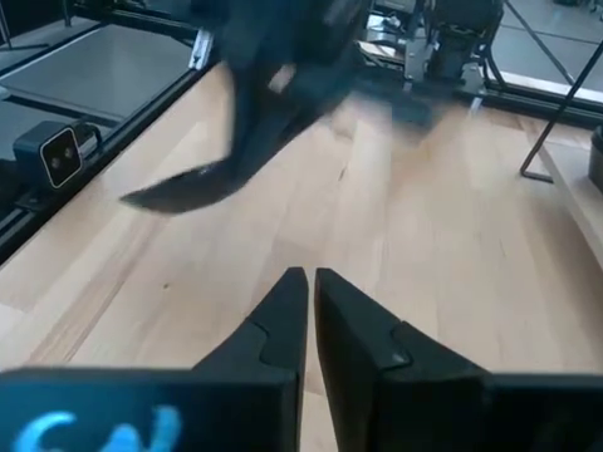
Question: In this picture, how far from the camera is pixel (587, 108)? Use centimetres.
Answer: It's roughly 68.2 centimetres from the lens.

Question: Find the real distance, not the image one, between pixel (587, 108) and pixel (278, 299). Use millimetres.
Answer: My estimate is 780 millimetres.

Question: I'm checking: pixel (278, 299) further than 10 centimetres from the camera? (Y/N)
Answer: N

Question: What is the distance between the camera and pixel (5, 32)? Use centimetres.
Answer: Pixel (5, 32) sits about 228.6 centimetres away.

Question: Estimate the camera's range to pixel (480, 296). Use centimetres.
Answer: It's 36.6 centimetres away.

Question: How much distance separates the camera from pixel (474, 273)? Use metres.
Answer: I'd say 0.386 metres.

